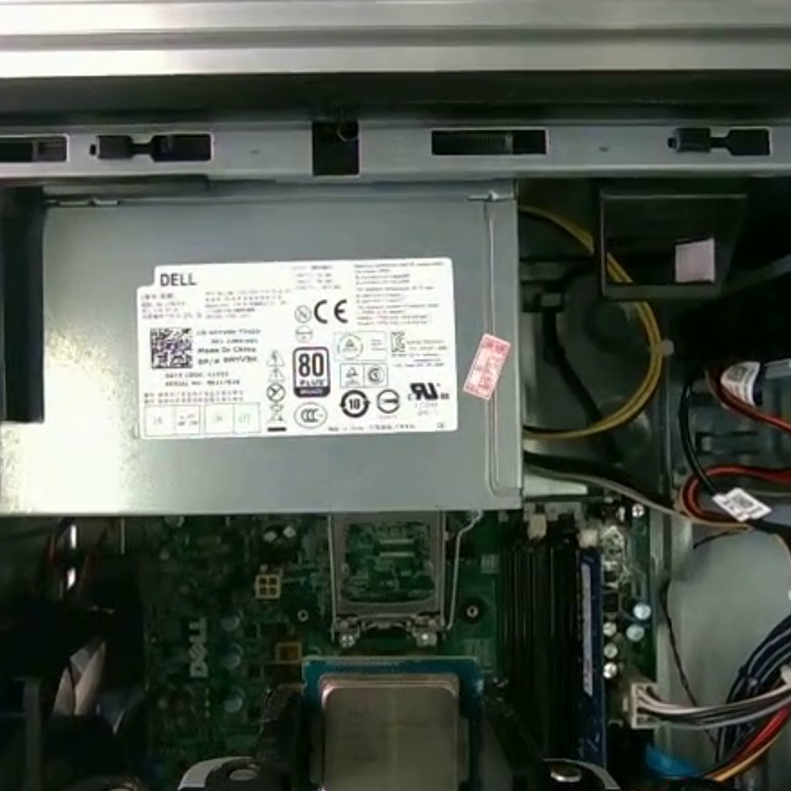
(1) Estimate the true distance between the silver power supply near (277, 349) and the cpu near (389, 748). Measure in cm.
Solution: 9.5cm
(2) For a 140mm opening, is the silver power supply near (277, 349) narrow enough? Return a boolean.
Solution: True
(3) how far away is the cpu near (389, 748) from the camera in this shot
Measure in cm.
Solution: 15.1cm
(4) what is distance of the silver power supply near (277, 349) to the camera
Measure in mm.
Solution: 175mm
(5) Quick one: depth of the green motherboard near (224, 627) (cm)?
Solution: 30.8cm
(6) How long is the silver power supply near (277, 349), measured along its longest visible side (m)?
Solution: 0.115m
